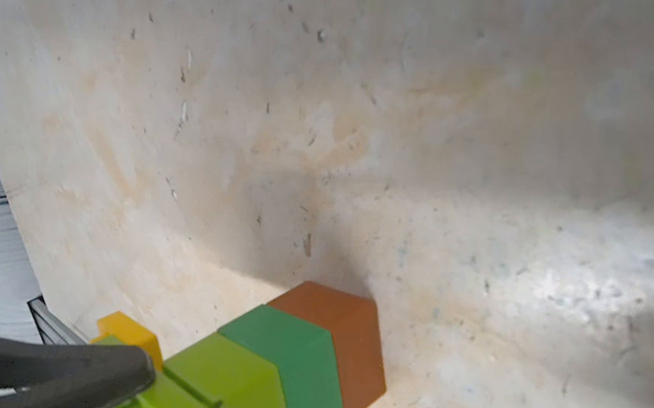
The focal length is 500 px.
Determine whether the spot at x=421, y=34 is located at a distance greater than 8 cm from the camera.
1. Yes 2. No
1. Yes
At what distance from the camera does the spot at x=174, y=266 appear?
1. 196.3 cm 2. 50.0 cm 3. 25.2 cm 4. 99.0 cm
3. 25.2 cm
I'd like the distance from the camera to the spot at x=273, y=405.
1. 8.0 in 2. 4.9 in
2. 4.9 in
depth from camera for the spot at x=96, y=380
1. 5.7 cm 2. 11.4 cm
2. 11.4 cm
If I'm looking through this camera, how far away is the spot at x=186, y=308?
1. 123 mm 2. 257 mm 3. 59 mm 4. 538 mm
2. 257 mm
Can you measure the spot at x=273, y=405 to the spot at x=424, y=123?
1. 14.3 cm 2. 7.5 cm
2. 7.5 cm
